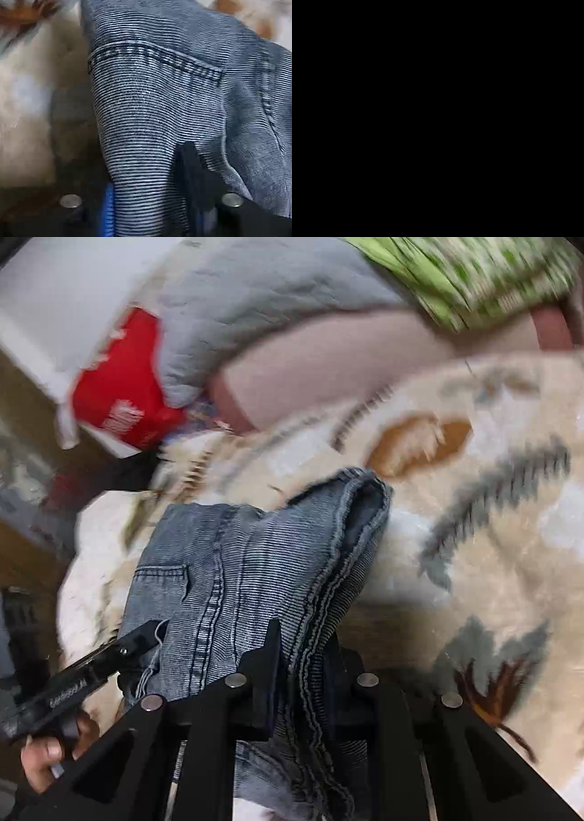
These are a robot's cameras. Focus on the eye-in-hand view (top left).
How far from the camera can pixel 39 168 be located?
0.536 feet

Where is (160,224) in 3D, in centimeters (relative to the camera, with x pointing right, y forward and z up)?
(0.5, 9.0, -3.8)

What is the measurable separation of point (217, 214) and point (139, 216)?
0.030m

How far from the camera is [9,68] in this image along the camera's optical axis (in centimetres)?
18.7

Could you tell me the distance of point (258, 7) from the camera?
0.401 metres

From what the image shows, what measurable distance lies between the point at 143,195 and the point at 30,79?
0.142m

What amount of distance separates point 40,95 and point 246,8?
0.350 m

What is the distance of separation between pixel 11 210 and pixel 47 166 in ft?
0.125

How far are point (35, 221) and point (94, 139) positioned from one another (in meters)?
0.121

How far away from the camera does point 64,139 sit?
17.8cm

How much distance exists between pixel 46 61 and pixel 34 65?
0.035ft

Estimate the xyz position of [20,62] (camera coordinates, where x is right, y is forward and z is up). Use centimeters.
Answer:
(-9.9, 19.3, 4.2)

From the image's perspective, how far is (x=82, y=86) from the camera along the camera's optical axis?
20.4 cm

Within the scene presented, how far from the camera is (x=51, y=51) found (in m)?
0.210

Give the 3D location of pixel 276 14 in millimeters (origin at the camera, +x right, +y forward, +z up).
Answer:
(236, 416, 180)

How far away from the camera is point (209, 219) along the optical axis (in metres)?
0.067

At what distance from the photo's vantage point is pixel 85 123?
0.619 feet

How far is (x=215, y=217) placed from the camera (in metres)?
0.068
